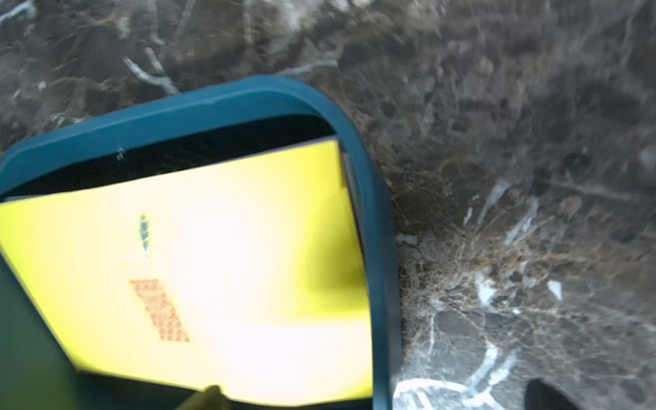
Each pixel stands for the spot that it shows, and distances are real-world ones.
Question: How far do you reckon the spot at pixel (625, 286) is from the spot at pixel (191, 323)? Answer in a sentence.
Answer: It comes to 19.9 cm.

Question: Based on this photo, what's the distance between the spot at pixel (254, 184) and the spot at pixel (41, 243)? Tell me briefly.
Answer: 13.9 cm or so.

Question: Quick sanity check: the spot at pixel (275, 36) more than 13 cm out from the camera? Yes or no?
Answer: Yes.

Question: Find the distance between the spot at pixel (254, 184) and the camera. Tell me briefly.
Answer: Depth: 13.0 cm.

Question: I'm wondering how far the spot at pixel (291, 58) is from the spot at pixel (529, 352). Answer in a sentence.
Answer: That's roughly 20.1 cm.

